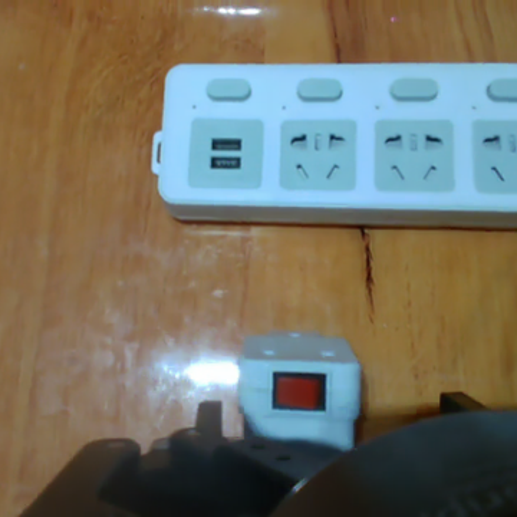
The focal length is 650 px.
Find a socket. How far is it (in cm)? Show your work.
Position in the image: (415, 142)
Edge pixels: (375, 156), (453, 156)
Span in the image = 453 - 375 = 78 px
Physical span ≈ 3.3 cm
Depth = focal length × physical span / span in the image = 650 × 3.3 / 78 = 27.5 cm
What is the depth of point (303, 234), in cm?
31.7
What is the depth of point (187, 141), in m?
0.30
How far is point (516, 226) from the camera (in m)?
0.30
